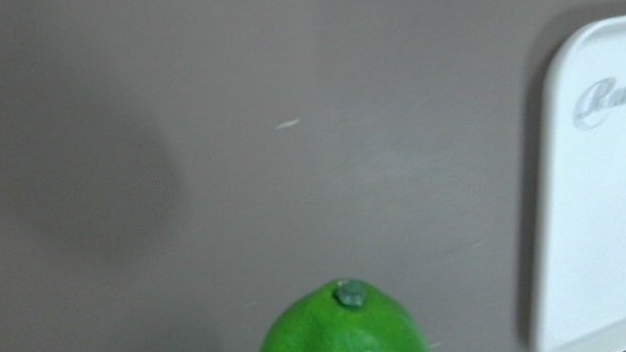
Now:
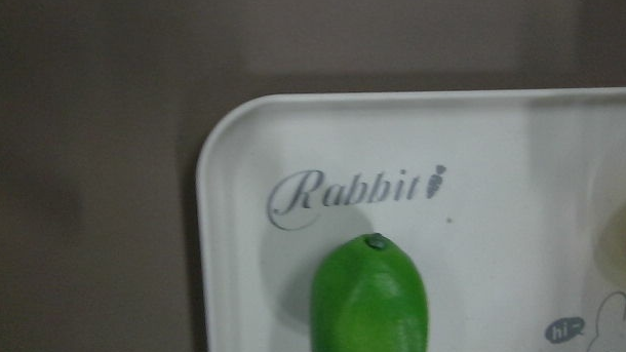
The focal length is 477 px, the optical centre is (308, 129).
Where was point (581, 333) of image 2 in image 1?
out of view
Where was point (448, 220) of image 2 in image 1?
out of view
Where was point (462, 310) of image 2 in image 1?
out of view
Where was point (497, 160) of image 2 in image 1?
out of view
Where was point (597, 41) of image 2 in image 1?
out of view
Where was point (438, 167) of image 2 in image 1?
out of view
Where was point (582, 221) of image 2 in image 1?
out of view
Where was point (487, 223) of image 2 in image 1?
out of view
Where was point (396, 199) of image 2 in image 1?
out of view
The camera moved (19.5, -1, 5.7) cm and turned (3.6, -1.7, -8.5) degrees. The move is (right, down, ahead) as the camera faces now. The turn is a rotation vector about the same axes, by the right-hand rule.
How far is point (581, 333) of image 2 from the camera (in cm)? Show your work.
Match in image 1: out of view, so can't triangulate
Estimated depth ≈ 27.9 cm
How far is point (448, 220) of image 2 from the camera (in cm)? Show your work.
Match in image 1: out of view, so can't triangulate
Estimated depth ≈ 23.7 cm
